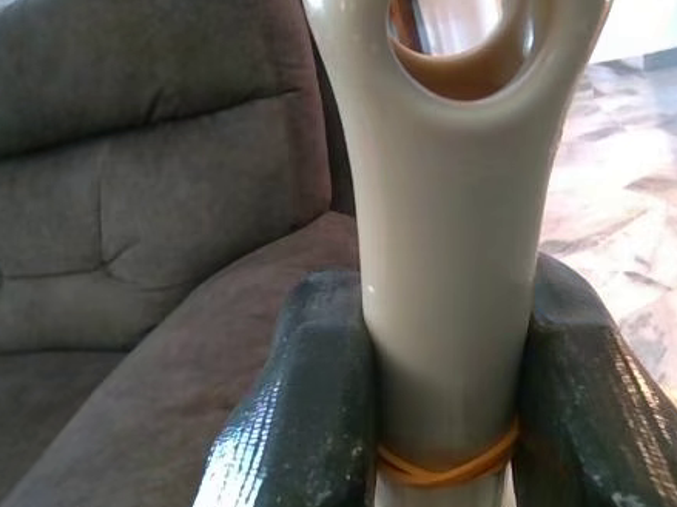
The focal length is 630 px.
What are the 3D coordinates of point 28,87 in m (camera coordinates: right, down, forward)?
(-0.423, -0.229, 0.903)

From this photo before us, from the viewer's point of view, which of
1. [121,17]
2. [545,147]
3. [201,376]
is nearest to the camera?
[545,147]

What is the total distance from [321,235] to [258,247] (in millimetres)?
86

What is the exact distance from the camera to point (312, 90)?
874 mm

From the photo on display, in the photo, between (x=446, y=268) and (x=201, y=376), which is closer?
(x=446, y=268)

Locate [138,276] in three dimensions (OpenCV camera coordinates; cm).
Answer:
(-28.0, 3.3, 91.1)

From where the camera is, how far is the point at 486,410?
0.076m

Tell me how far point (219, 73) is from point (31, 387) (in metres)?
0.515

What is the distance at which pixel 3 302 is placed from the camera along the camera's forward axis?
106.0 cm

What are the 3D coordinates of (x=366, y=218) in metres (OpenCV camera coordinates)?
(0.003, -0.004, 0.069)

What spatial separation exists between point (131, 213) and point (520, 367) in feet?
2.893

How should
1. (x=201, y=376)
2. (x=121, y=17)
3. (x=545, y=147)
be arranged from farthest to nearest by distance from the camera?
(x=121, y=17), (x=201, y=376), (x=545, y=147)

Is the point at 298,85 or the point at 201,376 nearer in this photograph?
the point at 201,376

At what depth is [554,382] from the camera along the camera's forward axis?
0.066 metres

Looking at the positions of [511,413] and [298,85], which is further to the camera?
[298,85]

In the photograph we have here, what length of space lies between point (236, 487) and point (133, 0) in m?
0.882

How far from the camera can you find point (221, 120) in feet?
2.793

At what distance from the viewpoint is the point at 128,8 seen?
0.833m

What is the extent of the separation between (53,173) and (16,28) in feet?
0.657

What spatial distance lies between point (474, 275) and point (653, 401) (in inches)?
0.86

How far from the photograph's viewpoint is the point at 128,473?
0.536m

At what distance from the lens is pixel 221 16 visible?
0.821 metres

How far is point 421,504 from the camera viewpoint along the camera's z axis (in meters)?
0.085
